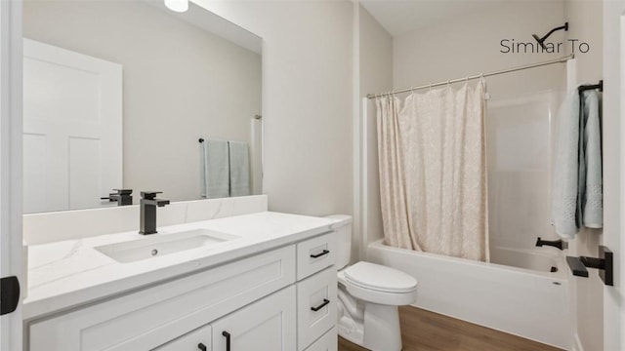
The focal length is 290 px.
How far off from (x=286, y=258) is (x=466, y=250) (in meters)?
1.79

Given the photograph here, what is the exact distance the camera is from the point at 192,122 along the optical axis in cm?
136

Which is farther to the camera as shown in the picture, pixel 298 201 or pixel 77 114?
pixel 298 201

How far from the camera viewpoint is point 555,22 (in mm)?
2389

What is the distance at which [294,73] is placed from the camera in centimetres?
194

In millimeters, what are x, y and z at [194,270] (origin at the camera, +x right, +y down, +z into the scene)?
(-310, 251, 759)

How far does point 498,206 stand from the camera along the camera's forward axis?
2.67m

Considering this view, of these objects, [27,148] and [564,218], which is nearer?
[27,148]

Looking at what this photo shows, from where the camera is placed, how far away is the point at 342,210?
2.42 metres

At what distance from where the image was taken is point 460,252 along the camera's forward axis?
2285 mm

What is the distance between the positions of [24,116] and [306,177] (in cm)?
144

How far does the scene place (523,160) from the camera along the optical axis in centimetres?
255

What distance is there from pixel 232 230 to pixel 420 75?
2.73 m

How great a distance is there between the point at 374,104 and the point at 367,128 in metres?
0.25

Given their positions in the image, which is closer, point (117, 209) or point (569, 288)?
point (117, 209)

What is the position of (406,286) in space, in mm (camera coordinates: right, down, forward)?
(539, 634, 1648)

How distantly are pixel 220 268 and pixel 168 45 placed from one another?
1.02 metres

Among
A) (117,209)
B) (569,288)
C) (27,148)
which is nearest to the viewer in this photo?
(27,148)

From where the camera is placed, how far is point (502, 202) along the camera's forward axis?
8.71ft

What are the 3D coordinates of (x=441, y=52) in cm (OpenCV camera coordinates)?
(132, -126, 294)

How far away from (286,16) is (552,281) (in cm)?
238

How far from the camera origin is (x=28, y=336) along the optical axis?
1.67 feet

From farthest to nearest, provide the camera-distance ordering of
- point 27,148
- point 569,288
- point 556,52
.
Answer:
point 556,52
point 569,288
point 27,148
